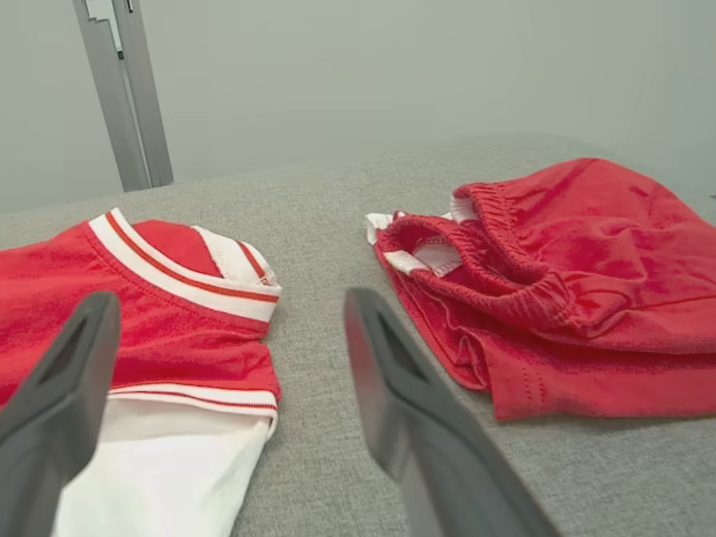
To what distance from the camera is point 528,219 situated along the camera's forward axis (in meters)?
0.333

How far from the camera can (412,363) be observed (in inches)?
3.82

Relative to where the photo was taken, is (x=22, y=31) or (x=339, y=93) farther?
(x=339, y=93)

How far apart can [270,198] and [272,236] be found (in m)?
0.066

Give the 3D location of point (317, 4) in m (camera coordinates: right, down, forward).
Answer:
(-0.050, -0.329, 0.713)

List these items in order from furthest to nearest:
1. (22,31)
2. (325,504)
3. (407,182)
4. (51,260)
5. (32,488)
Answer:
(22,31) → (407,182) → (51,260) → (325,504) → (32,488)

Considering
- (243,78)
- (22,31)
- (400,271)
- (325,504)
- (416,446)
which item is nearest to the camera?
(416,446)

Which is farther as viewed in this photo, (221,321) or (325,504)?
(221,321)

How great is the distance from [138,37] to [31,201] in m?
0.270

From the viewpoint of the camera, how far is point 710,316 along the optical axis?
0.264 meters

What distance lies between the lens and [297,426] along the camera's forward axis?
0.244m

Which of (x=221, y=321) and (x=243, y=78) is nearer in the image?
(x=221, y=321)

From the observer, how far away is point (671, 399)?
256 millimetres

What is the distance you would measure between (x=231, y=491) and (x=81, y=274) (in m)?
0.126

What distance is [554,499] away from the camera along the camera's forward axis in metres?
0.229

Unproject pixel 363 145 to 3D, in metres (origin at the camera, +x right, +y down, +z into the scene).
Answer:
(0.006, -0.174, 0.831)

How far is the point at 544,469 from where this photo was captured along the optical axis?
0.238 metres

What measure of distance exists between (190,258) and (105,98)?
517 millimetres

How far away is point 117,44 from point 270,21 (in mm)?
194

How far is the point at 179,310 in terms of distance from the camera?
0.258 m

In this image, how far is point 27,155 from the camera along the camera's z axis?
26.74 inches

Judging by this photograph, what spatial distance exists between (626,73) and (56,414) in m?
0.963

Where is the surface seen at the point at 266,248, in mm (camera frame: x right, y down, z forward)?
(-57, -12, 358)
